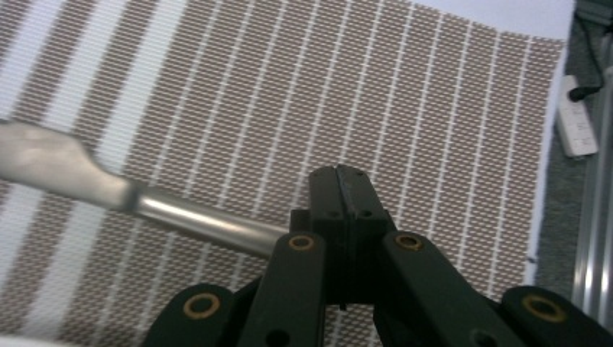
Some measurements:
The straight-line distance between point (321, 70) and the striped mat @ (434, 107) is 4.8 centimeters.
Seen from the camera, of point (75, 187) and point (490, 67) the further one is point (490, 67).
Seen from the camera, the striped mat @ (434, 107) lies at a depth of 12.6 centimeters.
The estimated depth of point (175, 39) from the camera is 12.2 centimeters.
